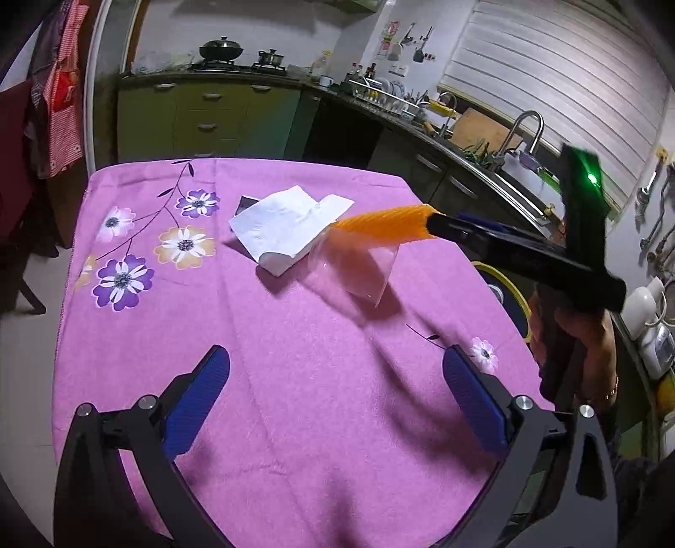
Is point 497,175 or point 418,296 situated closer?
point 418,296

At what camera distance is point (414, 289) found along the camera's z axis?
32.8 cm

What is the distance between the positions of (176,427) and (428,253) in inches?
16.12

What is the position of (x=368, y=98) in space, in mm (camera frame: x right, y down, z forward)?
(214, -1136, 1367)

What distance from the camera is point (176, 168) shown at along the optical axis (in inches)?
12.62

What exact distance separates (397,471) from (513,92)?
1739 millimetres

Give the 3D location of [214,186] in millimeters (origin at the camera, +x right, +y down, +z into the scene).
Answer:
(-177, -132, 338)

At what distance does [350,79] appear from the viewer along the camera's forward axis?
1.482 m

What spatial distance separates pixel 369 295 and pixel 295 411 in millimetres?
156

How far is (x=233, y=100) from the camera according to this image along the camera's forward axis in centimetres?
128.6

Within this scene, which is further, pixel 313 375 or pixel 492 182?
pixel 492 182

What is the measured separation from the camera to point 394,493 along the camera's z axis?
0.148 m

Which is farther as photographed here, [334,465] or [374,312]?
[374,312]

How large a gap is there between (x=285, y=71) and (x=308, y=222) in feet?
6.258

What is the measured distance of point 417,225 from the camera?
0.731 ft

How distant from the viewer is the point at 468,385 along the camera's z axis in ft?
0.277

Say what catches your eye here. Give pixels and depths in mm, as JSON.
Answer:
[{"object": "sink", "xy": [519, 169], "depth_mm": 1034}]

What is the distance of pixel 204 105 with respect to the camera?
1.208 m
